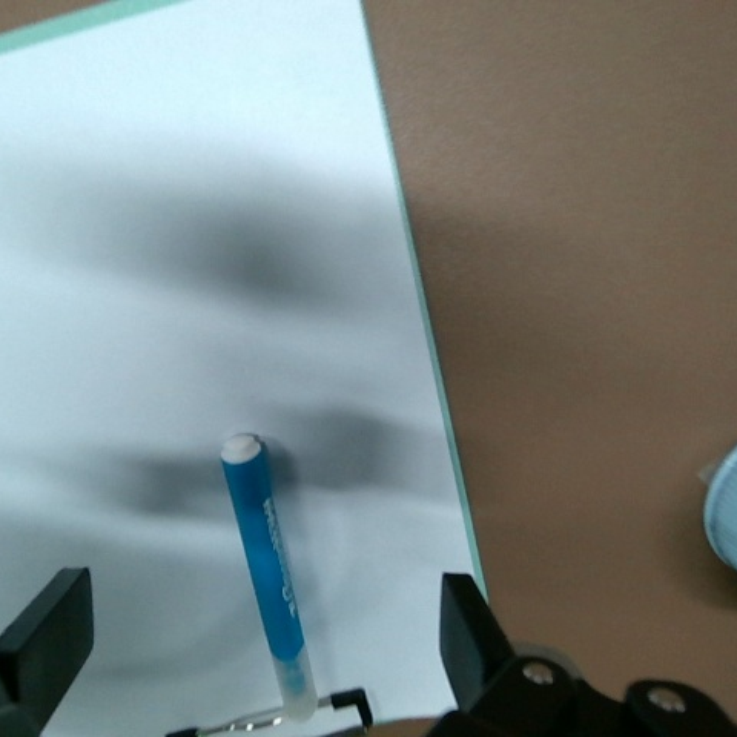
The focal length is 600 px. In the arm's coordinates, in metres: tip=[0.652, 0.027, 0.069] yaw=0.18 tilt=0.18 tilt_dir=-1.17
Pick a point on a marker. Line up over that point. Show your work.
Marker: at (264, 578)
Where the gripper would land: (273, 481)
Gap right in the image ~ -0.005 m
Gap up in the image ~ -0.040 m
Image right, in the arm's axes = (cos(yaw), sin(yaw)) = (cos(0.18), sin(0.18)) = (0.984, 0.179)
Image up, in the arm's axes = (-sin(yaw), cos(yaw)) = (-0.179, 0.984)
Move = gap right * image right + gap up * image up = -0.005 * (0.984, 0.179) + (-0.040) * (-0.179, 0.984) = (0.002, -0.040) m
Goal = tip + move = (0.652, 0.027) + (0.002, -0.040) = (0.654, -0.013) m
Distance to move = sqrt(0.002**2 + (-0.040)**2) = 0.040 m
Lined up to begin with (within 0.02 m)? 0.040 >= 0.02, so no
